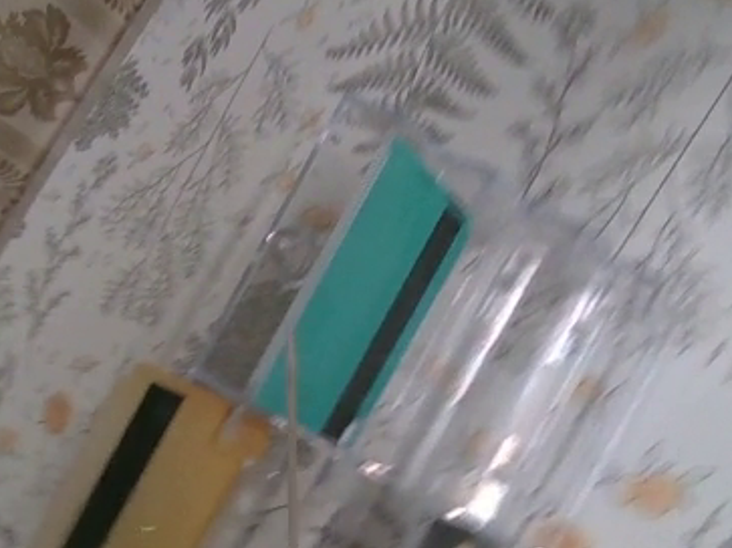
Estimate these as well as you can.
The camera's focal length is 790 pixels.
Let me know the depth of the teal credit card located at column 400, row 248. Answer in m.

about 0.252 m

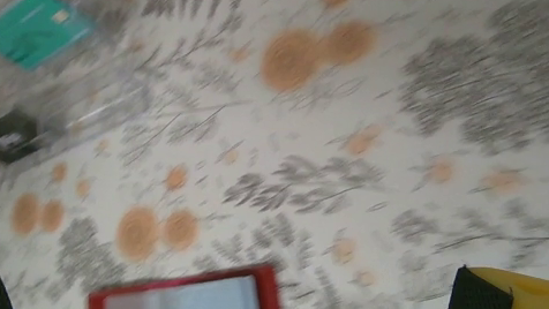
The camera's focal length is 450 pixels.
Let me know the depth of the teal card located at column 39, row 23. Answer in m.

about 0.352 m

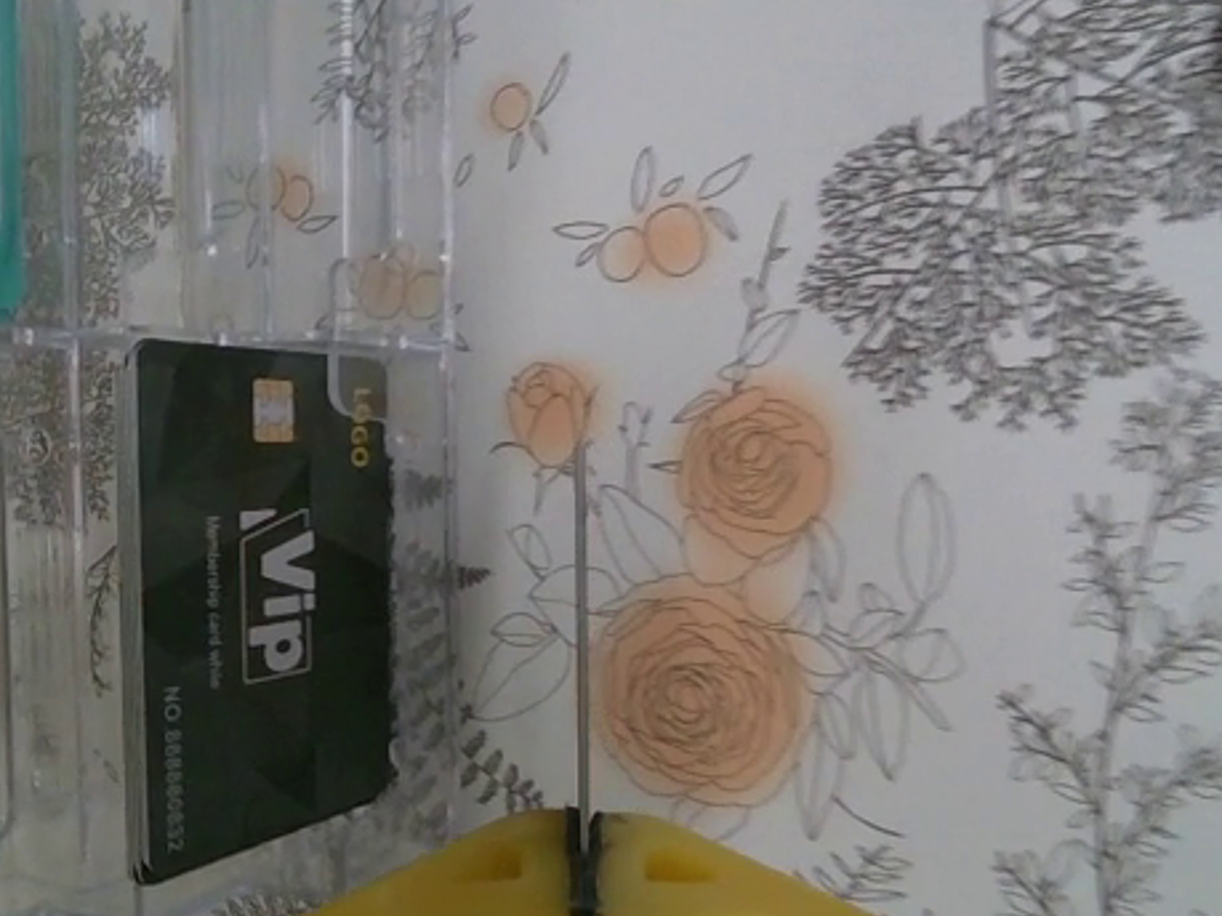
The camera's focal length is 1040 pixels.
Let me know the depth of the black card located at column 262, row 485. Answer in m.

about 0.180 m

